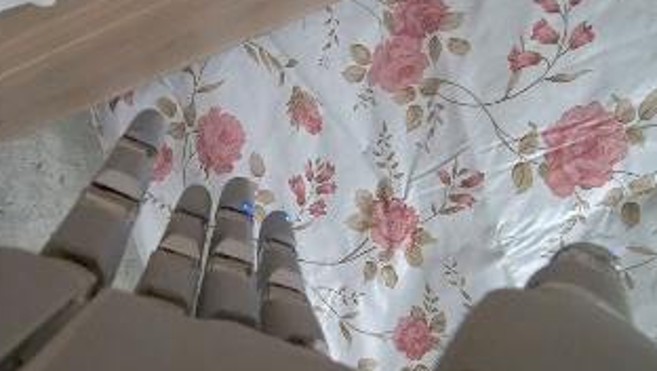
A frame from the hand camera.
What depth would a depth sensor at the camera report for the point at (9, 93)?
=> 0.36 m
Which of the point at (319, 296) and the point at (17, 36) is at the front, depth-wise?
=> the point at (17, 36)
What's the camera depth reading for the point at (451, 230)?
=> 0.52 m
